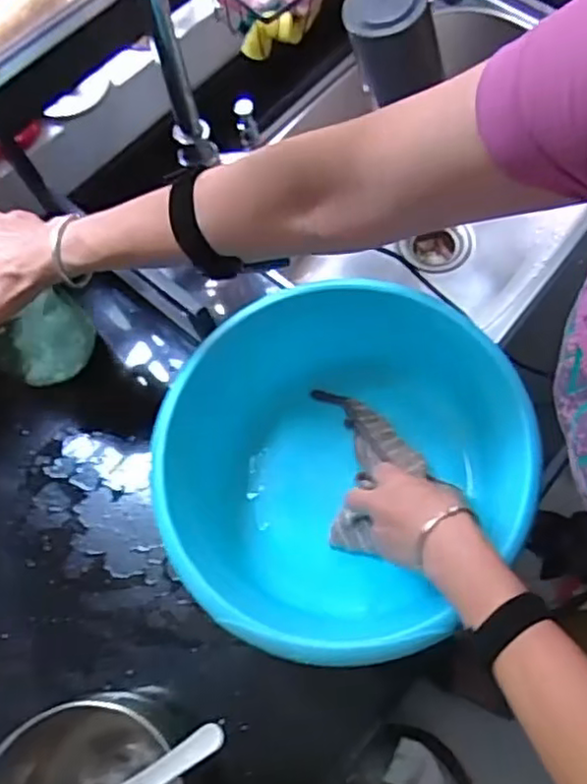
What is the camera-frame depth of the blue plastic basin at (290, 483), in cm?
58.2
